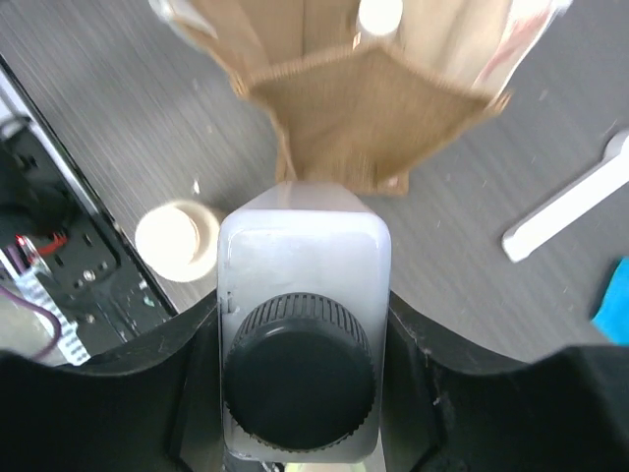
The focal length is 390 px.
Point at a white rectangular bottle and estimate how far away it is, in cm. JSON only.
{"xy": [300, 260], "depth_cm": 10.0}
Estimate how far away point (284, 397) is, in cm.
8.6
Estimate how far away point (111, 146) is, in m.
0.450
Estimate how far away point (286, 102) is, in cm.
23.0
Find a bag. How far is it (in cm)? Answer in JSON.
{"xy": [364, 108], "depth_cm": 27.0}
